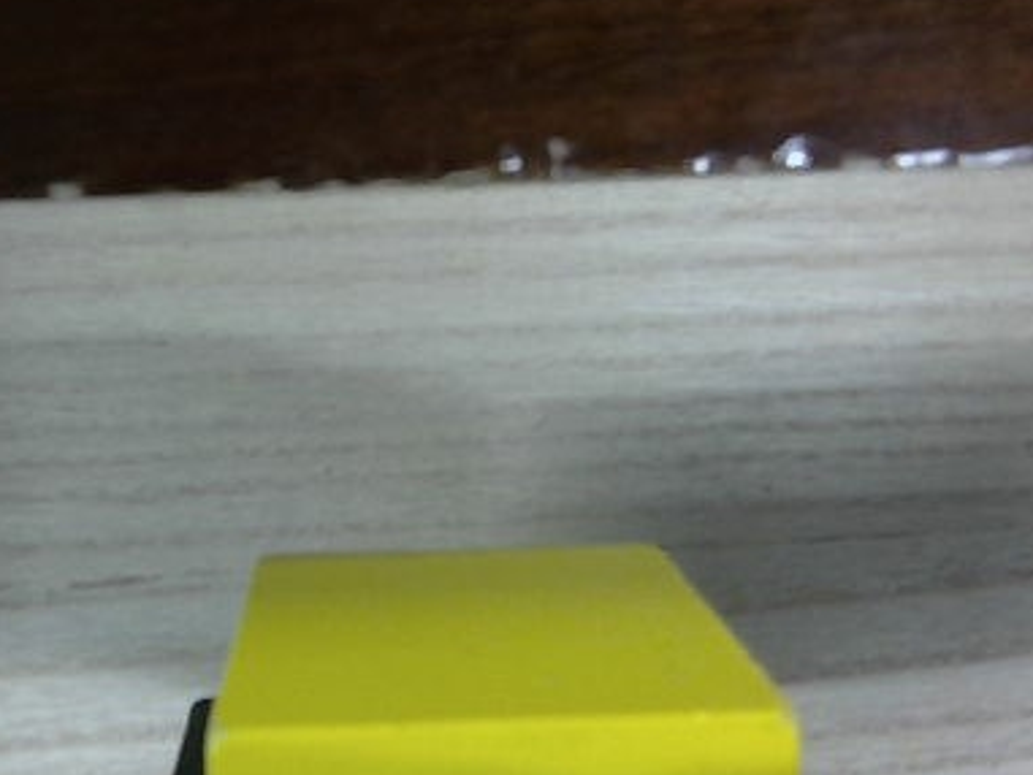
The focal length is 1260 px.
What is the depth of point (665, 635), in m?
0.12
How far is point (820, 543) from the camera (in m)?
0.21
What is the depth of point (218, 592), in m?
0.21
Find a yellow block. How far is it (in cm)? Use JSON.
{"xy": [486, 751], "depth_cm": 10.6}
